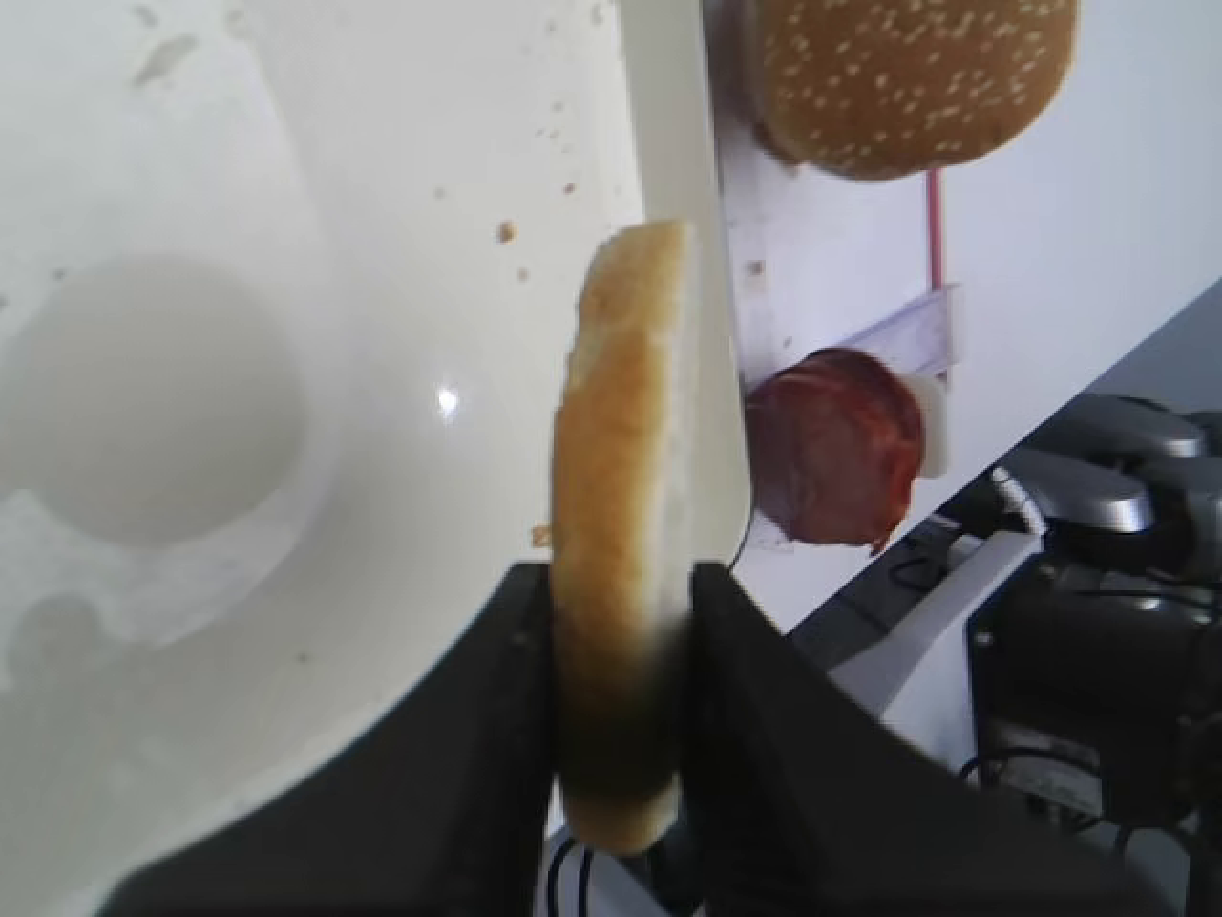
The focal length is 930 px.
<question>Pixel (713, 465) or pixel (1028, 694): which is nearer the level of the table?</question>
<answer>pixel (713, 465)</answer>
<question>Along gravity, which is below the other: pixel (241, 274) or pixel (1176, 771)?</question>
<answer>pixel (241, 274)</answer>
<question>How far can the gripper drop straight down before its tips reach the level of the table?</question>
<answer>13.0 centimetres</answer>
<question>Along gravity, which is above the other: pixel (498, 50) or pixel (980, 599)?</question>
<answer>pixel (980, 599)</answer>
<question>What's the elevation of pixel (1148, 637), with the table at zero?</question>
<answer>9.0 centimetres</answer>
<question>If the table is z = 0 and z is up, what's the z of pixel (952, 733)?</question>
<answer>2.5 centimetres</answer>
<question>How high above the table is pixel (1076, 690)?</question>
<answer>6.9 centimetres</answer>
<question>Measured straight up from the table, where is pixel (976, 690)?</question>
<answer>2.5 centimetres</answer>
